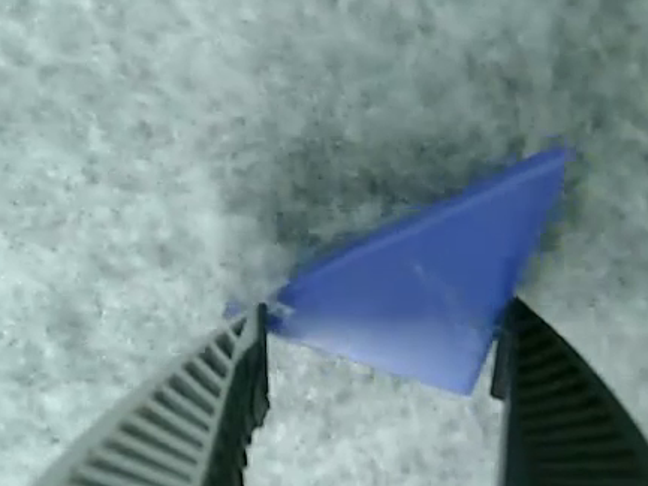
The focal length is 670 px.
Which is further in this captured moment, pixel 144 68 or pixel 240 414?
pixel 144 68

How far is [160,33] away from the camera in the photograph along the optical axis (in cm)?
13.0

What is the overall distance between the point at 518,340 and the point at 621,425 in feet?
0.08

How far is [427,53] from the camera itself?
0.412 feet

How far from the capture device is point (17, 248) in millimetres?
146

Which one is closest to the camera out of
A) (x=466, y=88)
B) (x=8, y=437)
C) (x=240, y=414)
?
(x=240, y=414)

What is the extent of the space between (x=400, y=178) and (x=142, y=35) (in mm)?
57

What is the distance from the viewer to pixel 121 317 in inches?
5.77

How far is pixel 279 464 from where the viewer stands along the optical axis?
153 millimetres

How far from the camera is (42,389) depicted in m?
0.15

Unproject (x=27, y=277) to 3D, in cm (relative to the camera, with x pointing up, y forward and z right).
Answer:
(-0.7, 14.7, -6.3)

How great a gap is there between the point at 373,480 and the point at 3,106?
0.11 m

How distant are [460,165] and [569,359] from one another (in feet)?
0.14

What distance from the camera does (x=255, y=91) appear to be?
131 millimetres

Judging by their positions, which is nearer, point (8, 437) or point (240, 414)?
point (240, 414)

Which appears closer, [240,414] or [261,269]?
[240,414]

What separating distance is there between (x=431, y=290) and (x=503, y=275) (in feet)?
0.04

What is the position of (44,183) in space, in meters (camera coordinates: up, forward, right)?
(0.012, 0.142, -0.058)

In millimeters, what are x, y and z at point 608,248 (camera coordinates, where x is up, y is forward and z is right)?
(-1, 131, 56)

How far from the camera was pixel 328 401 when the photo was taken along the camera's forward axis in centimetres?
14.7

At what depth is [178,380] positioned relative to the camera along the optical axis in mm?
104

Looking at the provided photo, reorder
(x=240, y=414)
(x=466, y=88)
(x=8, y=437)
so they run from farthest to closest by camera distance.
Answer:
(x=8, y=437), (x=466, y=88), (x=240, y=414)
